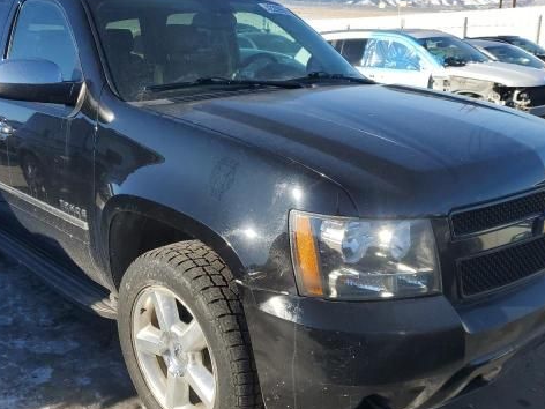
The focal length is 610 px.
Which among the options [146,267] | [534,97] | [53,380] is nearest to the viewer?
[146,267]

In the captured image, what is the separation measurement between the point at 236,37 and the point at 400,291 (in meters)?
1.97

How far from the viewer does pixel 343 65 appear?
3.66m

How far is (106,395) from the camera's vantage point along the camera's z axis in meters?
2.86

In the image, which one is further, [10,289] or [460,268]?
[10,289]

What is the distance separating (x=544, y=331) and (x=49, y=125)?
2.36 m

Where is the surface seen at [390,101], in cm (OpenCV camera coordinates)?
(55, -48, 286)

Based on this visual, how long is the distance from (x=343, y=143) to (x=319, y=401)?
34.6 inches

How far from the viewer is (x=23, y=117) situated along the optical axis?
3142 mm

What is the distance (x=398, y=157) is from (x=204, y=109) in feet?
2.82

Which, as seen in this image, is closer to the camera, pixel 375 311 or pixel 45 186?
pixel 375 311

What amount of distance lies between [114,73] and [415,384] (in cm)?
184

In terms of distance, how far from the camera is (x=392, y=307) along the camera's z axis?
190 centimetres

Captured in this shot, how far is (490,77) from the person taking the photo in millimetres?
9252

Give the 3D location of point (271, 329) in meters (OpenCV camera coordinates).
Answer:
(0.00, 0.40, 1.96)

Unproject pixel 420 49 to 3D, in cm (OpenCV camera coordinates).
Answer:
(230, -241, 961)

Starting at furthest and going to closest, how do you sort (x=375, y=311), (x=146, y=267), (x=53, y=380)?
(x=53, y=380)
(x=146, y=267)
(x=375, y=311)

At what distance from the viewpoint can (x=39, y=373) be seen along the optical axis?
9.88 feet

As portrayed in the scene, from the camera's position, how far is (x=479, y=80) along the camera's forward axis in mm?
9230

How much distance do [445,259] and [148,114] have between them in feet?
4.27

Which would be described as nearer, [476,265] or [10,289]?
[476,265]

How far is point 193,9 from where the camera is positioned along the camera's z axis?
330 cm

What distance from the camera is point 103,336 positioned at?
3.42 m
